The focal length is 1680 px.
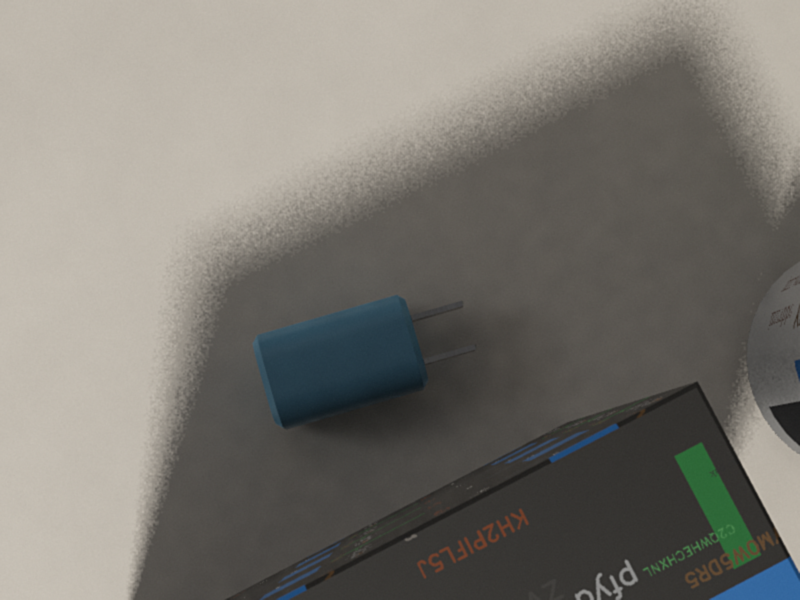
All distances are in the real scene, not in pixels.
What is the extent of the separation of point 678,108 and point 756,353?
7.7 cm

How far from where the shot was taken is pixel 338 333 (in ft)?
1.50

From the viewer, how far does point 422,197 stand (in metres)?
0.49

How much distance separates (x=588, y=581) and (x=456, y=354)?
0.666 feet

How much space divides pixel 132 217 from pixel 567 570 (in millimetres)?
254

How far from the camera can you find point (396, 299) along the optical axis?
46.2 centimetres

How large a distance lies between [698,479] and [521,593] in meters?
0.03

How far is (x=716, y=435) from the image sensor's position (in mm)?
270

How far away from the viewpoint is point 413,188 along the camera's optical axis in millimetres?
490

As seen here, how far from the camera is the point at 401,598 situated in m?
0.27

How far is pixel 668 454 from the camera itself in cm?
26.9

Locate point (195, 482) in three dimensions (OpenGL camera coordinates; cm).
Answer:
(-5.9, -5.2, -48.1)

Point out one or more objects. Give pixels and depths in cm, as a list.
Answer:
- charger (345, 360): 45.7 cm

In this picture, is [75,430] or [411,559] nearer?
[411,559]

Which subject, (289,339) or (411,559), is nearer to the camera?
(411,559)

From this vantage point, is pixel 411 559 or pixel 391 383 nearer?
pixel 411 559

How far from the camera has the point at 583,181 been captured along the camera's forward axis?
0.49m

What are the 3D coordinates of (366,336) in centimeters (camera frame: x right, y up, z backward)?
(-0.9, -1.0, -45.7)
